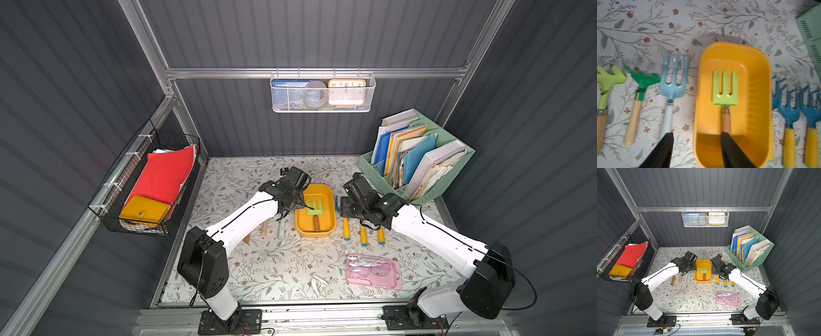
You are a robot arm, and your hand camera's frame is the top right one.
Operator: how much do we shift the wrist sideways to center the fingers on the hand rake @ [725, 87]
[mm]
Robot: 79 mm right
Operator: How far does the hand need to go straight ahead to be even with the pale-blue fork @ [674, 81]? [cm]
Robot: approximately 15 cm
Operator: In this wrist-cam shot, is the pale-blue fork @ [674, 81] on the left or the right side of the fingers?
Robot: left
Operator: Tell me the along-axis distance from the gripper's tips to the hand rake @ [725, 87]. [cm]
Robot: approximately 16 cm
